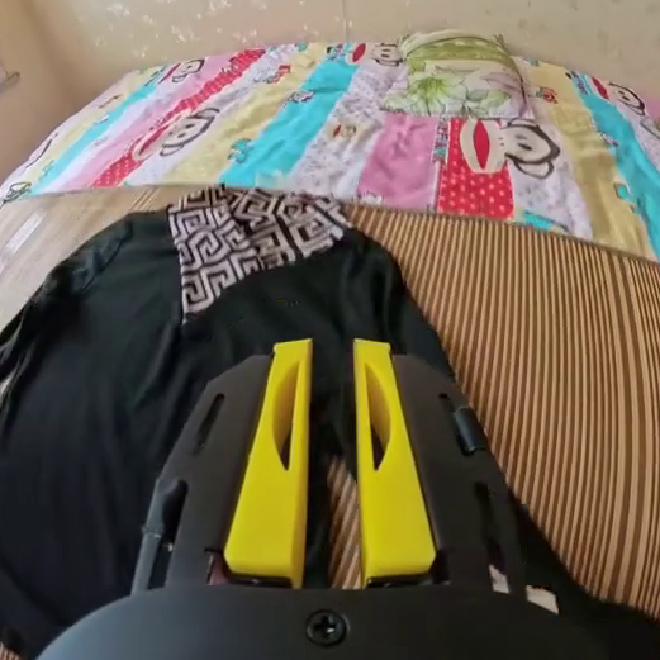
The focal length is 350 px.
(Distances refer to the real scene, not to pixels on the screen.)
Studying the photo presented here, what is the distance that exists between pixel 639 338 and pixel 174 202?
0.67 meters

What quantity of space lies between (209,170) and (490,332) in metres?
0.52

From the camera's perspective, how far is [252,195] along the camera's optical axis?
19.38 inches

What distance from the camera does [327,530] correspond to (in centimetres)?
24.7

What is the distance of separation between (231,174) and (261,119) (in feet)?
0.71

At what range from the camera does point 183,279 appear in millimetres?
399

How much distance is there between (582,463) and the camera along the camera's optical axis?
25.5cm

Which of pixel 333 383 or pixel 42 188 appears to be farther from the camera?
pixel 42 188

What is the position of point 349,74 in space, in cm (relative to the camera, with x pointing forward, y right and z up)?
(77.2, 4.9, 64.9)

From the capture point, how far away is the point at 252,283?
39.4cm

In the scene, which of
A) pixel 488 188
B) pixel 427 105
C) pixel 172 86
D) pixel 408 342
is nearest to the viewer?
pixel 408 342

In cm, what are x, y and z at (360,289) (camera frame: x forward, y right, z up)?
(37.3, 3.2, 4.3)

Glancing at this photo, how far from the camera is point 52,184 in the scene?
27.33 inches

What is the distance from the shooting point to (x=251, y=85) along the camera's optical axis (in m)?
0.80

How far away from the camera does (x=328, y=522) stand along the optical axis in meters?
0.25

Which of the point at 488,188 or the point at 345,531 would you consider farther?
the point at 488,188

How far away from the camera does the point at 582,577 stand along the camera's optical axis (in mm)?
203

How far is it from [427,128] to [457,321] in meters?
0.45

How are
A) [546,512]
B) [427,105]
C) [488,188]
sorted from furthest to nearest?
[427,105]
[488,188]
[546,512]

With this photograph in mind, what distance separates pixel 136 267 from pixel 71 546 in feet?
1.12

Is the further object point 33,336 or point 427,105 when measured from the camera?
point 427,105

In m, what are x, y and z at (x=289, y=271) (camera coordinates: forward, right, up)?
(0.402, -0.046, 0.067)

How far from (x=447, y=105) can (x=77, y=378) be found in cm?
78.1
